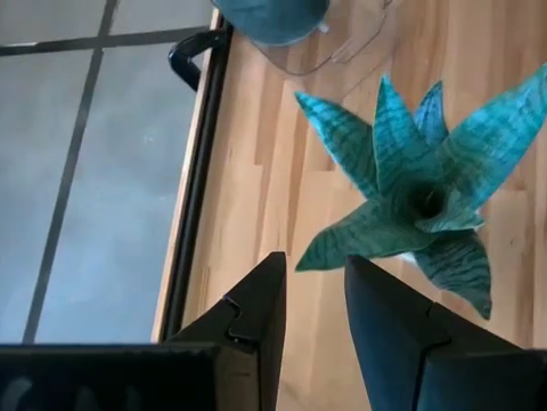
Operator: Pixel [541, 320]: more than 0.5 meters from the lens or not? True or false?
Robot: False.
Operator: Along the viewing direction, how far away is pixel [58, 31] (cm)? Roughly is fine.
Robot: About 221 centimeters.
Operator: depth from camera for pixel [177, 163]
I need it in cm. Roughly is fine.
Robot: About 167 centimeters.
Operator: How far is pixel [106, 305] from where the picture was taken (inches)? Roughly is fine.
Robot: About 64 inches.
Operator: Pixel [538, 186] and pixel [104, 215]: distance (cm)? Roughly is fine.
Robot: About 175 centimeters.
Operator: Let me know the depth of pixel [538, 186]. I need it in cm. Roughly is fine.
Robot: About 39 centimeters.
